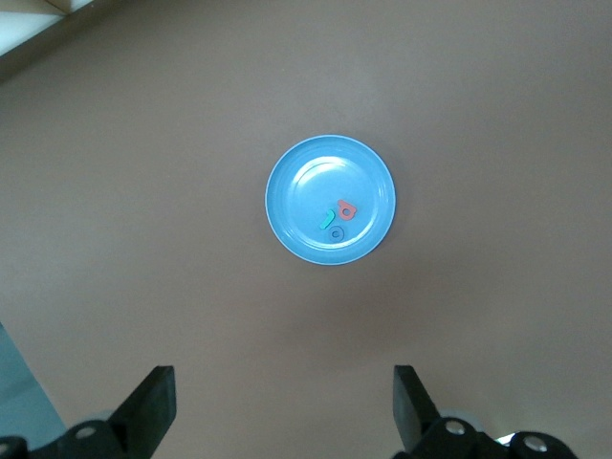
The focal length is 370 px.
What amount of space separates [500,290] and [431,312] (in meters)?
0.112

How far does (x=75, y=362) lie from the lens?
677mm

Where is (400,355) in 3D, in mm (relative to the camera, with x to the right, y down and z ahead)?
(152, 203, 615)

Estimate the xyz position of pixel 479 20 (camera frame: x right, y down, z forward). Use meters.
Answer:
(0.243, -0.304, 0.524)

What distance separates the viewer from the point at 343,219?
582 mm

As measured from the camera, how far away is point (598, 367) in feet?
1.930

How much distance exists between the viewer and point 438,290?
59.2 cm

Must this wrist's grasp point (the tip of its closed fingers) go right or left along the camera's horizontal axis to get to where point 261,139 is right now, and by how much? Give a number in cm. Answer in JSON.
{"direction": "left", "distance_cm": 6.4}

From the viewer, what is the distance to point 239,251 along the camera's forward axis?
0.612m

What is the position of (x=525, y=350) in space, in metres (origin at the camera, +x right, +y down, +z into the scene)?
(0.350, 0.189, 0.595)

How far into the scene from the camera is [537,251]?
56.8cm

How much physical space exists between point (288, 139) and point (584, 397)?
63.4cm

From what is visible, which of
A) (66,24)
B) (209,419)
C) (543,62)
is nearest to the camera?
(543,62)

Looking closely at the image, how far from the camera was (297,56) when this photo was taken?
1.820ft

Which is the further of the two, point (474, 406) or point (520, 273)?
point (474, 406)

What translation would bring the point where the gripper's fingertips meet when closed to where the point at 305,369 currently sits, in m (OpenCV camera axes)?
(0.004, 0.172, 0.472)

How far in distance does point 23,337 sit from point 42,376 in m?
0.082

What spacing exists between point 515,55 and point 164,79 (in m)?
0.526

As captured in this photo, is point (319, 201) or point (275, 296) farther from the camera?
point (275, 296)

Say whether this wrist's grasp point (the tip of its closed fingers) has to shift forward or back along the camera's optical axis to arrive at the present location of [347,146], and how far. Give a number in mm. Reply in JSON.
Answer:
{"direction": "forward", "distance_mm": 392}

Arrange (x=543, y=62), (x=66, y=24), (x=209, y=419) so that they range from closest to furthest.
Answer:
(x=543, y=62), (x=66, y=24), (x=209, y=419)

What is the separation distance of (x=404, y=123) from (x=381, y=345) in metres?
0.358

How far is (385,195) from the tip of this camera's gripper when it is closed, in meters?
0.434

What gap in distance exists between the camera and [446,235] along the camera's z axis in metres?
0.577

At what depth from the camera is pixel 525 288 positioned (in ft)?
1.899

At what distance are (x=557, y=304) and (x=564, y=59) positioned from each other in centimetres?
36.4
